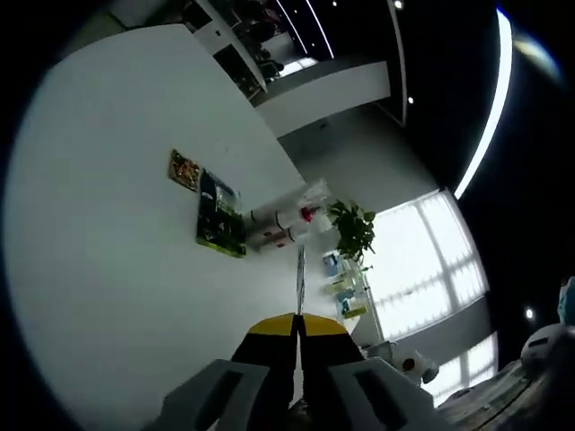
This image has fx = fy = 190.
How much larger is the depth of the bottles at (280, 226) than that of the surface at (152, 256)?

179 mm.

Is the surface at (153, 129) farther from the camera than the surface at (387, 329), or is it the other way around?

The surface at (387, 329).

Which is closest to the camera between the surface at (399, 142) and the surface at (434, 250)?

The surface at (434, 250).

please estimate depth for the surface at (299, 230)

371 mm.

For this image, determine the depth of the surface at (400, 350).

1778 mm.

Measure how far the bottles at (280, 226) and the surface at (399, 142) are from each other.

3287 mm.

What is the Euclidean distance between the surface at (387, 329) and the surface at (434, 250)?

1219 mm.

